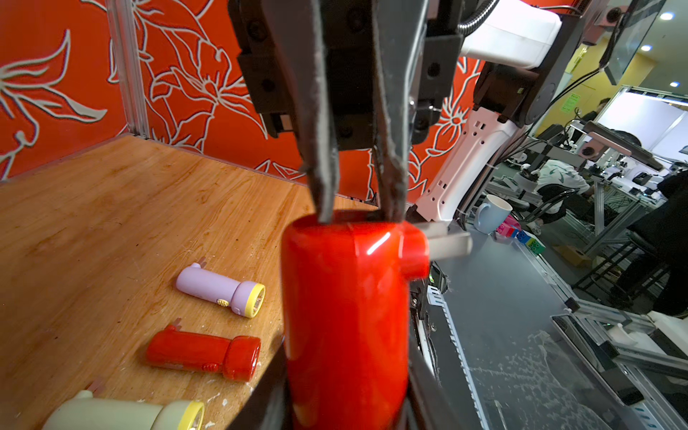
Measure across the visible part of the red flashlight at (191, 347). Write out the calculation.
Actual size ~ 12.4 cm
Opposite edges: (151, 340), (257, 359)
Size in pixels = sqrt((257 - 151)**2 + (359 - 340)**2) = 108 px
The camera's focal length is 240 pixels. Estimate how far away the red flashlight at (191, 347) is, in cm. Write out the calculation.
Distance = focal length * actual size / size in pixels = 240 * 12.4 / 108 = 27.6 cm
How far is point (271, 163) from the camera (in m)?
0.781
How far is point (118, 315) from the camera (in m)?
0.318
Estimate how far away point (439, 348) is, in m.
0.420
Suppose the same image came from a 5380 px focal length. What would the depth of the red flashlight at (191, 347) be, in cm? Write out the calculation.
Distance = focal length * actual size / size in pixels = 5380 * 12.4 / 108 = 617.7 cm
